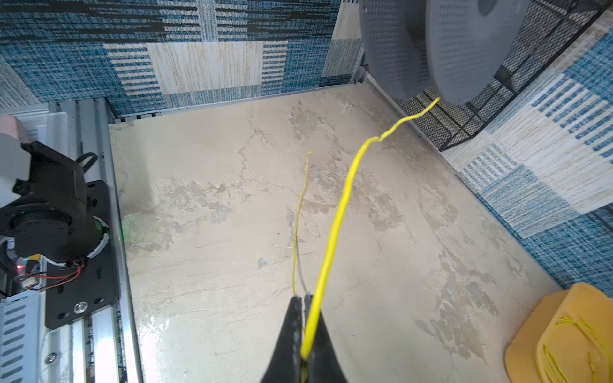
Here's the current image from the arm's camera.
If I'm looking through this camera, how far away is point (251, 339) (cm)? Roughly is fine. Return JSON. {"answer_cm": 30}
If I'm looking through this camera, how far away is point (309, 275) (cm)? Roughly is fine. Return JSON. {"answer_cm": 36}
If I'm looking through this camera, how far away is point (463, 266) (cm)? Roughly is fine. Return JSON. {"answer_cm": 43}
If I'm looking through this camera, how far away is point (161, 110) (cm)? Roughly is fine. Return JSON. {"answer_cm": 55}
